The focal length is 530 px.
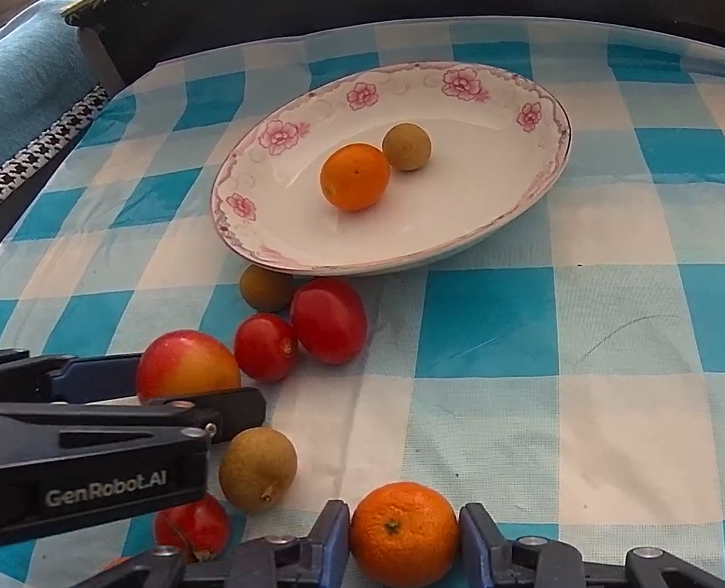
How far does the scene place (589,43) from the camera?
323mm

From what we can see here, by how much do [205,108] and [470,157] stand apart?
24.8 cm

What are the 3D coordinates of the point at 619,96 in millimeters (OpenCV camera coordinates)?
(158, -133, 296)

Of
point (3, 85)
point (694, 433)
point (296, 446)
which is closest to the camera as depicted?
point (694, 433)

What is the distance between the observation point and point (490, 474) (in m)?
0.167

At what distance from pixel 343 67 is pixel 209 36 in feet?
0.391

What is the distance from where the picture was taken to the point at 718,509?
132 millimetres

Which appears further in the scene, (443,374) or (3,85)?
(3,85)

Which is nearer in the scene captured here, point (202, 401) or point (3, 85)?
point (202, 401)

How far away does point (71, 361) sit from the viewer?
0.189 meters

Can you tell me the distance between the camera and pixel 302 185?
29.5 centimetres

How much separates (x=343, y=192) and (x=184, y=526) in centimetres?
16.5

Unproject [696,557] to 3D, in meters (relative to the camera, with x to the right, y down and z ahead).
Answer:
(0.103, 0.077, 0.125)

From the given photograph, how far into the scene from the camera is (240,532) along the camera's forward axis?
177 millimetres

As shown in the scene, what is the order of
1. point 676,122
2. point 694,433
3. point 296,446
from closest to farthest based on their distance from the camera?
point 694,433, point 296,446, point 676,122

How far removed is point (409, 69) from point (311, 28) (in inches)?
4.58

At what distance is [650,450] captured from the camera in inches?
6.06

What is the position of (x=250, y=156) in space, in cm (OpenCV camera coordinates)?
(-6.5, -8.1, 29.7)

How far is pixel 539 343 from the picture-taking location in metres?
0.196

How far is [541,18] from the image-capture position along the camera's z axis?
0.319 meters

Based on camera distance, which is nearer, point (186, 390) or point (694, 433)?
point (694, 433)

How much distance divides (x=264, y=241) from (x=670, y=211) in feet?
0.641

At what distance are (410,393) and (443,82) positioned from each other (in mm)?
203
